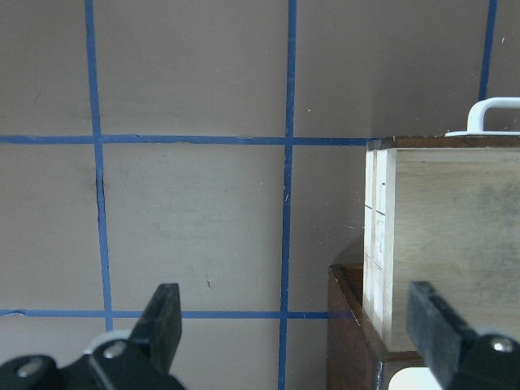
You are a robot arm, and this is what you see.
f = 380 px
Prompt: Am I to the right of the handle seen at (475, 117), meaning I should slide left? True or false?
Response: False.

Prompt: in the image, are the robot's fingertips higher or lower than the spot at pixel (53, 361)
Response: Higher.

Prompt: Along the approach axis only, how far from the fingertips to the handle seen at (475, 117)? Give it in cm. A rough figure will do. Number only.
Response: 20

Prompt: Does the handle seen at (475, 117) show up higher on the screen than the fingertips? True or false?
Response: True.

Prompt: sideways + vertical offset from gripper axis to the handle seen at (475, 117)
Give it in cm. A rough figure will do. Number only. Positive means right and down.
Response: [17, -7]

